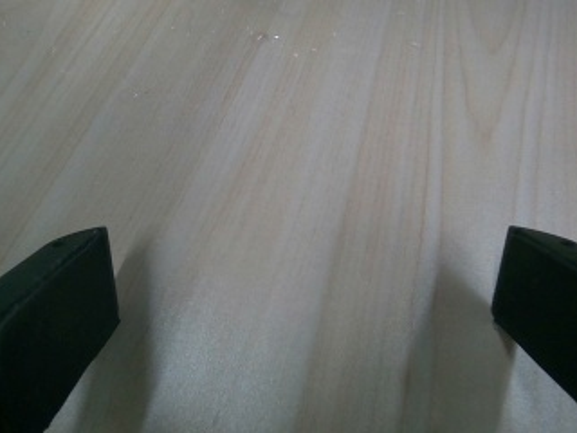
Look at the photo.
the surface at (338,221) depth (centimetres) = 10.8
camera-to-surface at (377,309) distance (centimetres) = 9.8
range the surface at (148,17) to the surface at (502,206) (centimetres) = 13.6
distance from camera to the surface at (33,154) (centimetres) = 11.1
